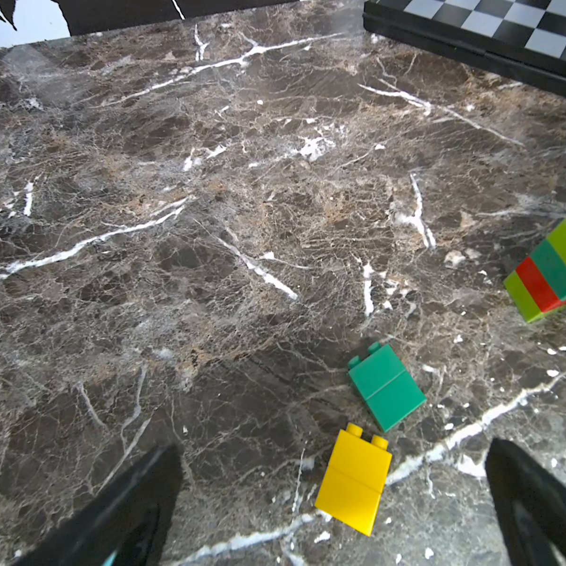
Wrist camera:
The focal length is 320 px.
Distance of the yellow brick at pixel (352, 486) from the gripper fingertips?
The yellow brick at pixel (352, 486) is 0.10 metres away.
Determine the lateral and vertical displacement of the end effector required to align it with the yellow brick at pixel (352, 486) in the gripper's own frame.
In the gripper's own frame, pointing the fingers straight at the yellow brick at pixel (352, 486) calls for a shift of 0.01 metres to the right and 0.09 metres down.
